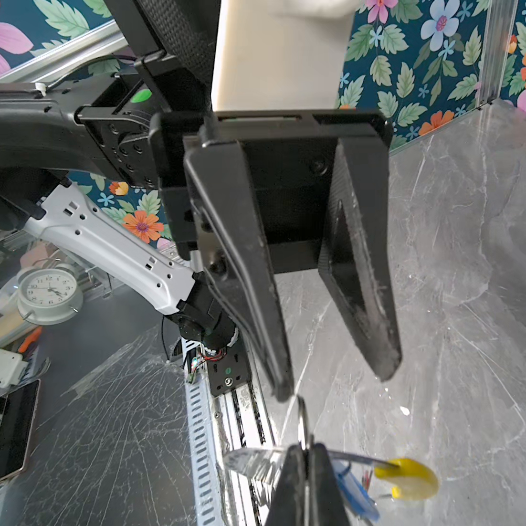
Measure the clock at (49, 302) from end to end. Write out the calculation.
Physical span ~ 11.7 cm
Edges: (45, 268), (52, 324)
Apparent span = sqrt((52 - 45)**2 + (324 - 268)**2) = 56 px
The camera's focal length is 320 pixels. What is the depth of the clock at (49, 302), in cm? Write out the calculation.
Depth = focal length * physical span / apparent span = 320 * 11.7 / 56 = 66.9 cm
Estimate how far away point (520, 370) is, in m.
0.435
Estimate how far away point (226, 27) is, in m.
0.102
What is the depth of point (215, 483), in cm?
45.6
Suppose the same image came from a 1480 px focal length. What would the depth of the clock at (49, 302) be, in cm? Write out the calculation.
Depth = focal length * physical span / apparent span = 1480 * 11.7 / 56 = 309.2 cm
